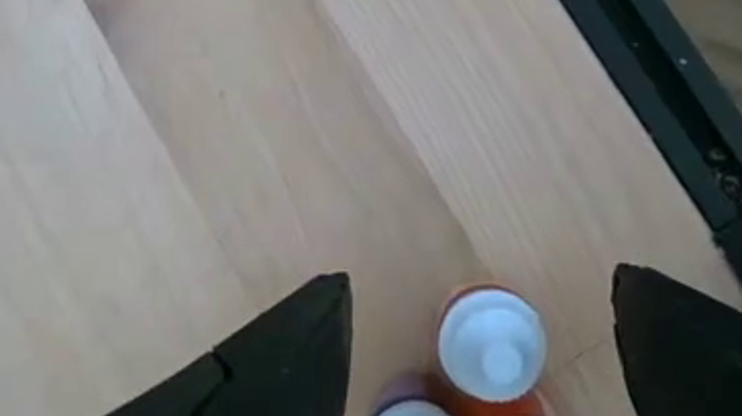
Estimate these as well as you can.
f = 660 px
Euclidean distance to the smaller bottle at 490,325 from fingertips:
1cm
